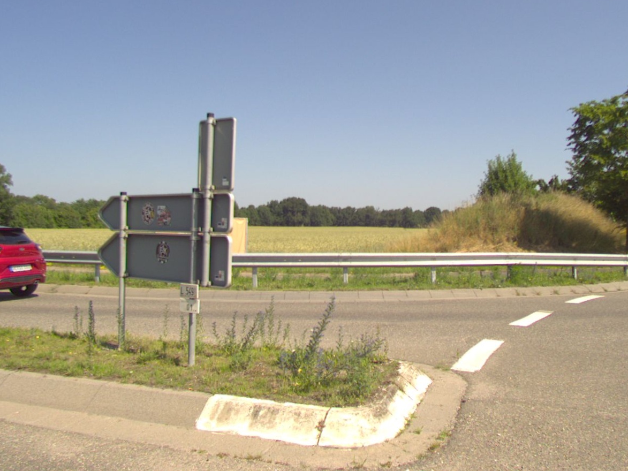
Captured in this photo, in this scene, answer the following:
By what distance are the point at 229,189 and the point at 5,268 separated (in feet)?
23.6

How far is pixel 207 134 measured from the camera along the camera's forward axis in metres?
4.69

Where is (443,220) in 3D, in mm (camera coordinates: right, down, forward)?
(6532, -741, 26607)

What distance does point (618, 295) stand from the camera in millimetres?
11431

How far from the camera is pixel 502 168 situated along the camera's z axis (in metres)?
43.5

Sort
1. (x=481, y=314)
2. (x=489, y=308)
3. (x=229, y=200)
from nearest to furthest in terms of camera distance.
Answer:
(x=229, y=200) < (x=481, y=314) < (x=489, y=308)

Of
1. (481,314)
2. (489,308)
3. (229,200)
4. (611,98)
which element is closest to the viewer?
(229,200)

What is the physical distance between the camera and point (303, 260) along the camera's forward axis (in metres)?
11.3

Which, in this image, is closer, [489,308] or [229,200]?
[229,200]

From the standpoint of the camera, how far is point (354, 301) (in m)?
10.8

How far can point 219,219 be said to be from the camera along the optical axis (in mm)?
4733

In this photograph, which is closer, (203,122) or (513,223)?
(203,122)

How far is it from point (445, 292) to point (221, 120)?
7700 mm

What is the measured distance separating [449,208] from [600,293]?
46.1 ft

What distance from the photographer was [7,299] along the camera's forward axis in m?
9.91

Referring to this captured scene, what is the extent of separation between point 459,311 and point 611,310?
2.60 m

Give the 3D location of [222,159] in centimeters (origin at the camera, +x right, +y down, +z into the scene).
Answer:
(-80, -65, 472)

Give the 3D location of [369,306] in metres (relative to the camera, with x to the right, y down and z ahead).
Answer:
(1.05, 1.30, 10.05)

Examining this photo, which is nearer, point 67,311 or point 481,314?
point 481,314

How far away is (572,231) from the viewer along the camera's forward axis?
2598 cm

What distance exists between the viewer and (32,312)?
31.5 ft

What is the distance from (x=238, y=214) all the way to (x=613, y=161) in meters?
22.3

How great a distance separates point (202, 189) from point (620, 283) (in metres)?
11.7
